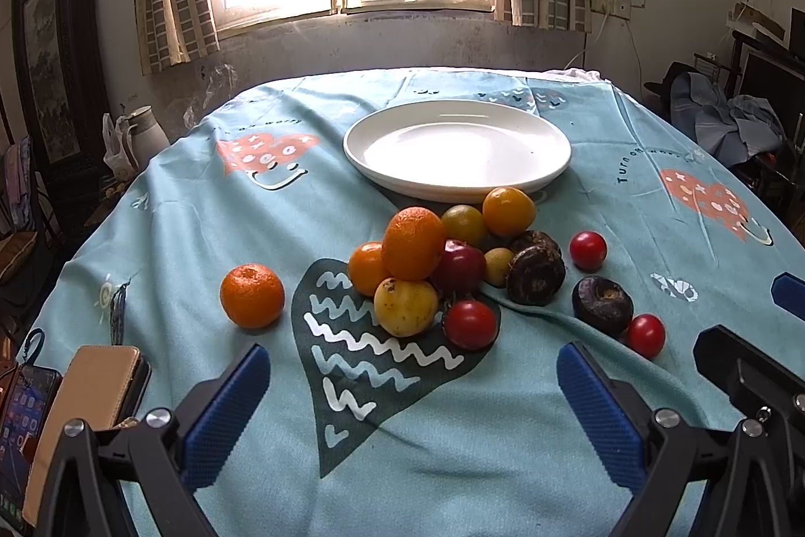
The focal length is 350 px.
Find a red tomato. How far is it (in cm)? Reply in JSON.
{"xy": [471, 325], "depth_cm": 20.0}
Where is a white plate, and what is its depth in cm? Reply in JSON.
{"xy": [433, 150], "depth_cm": 40.8}
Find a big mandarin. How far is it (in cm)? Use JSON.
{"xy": [252, 297], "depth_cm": 21.0}
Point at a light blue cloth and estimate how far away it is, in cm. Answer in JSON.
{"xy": [481, 496], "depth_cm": 13.3}
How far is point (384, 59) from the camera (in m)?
1.136
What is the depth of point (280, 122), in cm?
51.5
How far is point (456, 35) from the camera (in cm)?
109.1
